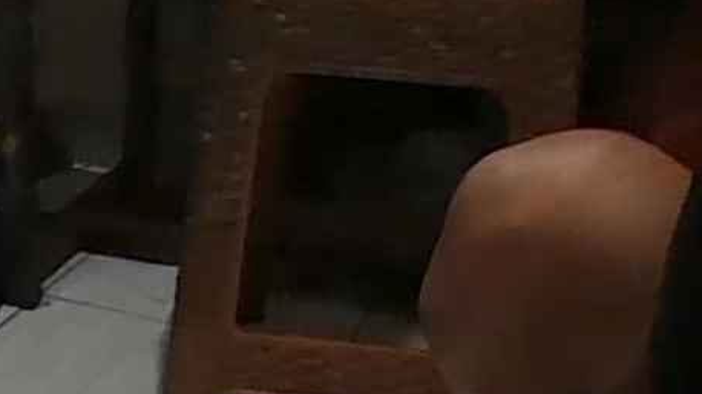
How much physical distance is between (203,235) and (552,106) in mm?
294

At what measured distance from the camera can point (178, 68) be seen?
5.075 feet

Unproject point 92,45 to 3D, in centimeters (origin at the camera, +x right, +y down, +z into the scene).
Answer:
(-42.8, -25.2, 154.0)

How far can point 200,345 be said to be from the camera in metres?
0.799

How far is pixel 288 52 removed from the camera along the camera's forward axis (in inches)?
28.14

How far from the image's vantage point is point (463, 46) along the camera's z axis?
0.718 m

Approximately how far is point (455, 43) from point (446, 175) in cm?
49.1

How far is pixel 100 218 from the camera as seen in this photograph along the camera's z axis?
1.491 meters

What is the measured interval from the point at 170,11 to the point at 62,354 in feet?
2.146

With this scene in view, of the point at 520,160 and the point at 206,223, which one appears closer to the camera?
the point at 520,160

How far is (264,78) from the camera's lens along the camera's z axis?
2.387 feet

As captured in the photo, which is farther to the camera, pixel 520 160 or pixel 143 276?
pixel 143 276

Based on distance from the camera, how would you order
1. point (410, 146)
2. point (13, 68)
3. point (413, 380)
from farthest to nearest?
point (13, 68), point (410, 146), point (413, 380)

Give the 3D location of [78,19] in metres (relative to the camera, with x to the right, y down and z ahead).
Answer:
(-0.428, -0.280, 1.463)

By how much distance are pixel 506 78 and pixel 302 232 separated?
1.616 ft

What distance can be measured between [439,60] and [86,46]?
97.9cm

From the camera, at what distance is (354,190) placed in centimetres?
115.4

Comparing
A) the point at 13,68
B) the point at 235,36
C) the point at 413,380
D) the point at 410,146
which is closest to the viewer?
the point at 235,36

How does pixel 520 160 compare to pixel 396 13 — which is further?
pixel 396 13

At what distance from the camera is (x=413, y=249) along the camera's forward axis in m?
1.266

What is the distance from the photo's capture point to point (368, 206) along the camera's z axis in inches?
46.59

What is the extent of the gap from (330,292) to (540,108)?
574 mm

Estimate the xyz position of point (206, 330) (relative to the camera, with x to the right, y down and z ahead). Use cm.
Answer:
(-12.4, 11.5, 79.7)
